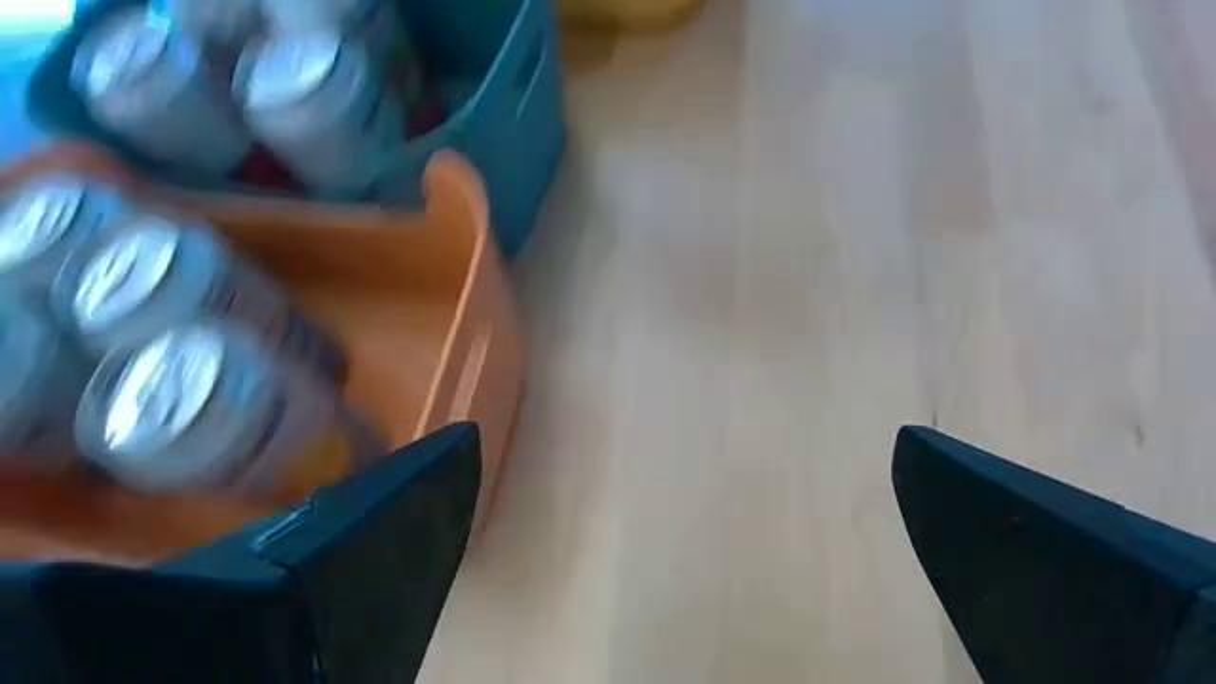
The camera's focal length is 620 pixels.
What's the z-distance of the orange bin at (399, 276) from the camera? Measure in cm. It's roughly 33.7 cm from the lens.
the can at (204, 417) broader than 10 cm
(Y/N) N
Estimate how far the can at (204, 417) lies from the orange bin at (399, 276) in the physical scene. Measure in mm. 138 mm
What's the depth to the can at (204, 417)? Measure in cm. Estimated at 21.9 cm.
